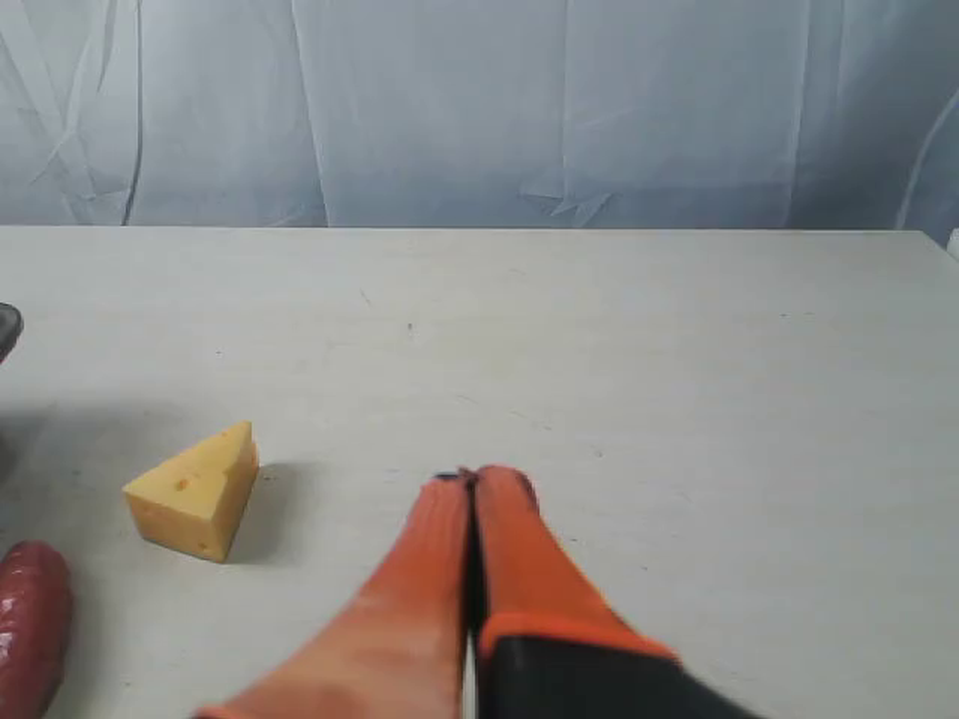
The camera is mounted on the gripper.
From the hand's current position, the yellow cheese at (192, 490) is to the left.
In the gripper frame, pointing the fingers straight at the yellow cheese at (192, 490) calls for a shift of 132 mm to the left and 123 mm down.
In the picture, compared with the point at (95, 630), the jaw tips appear higher.
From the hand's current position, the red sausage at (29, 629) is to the left.
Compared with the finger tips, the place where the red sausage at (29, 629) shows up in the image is lower.
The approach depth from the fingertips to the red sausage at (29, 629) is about 135 mm.
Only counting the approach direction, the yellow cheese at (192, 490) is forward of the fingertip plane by 203 mm.
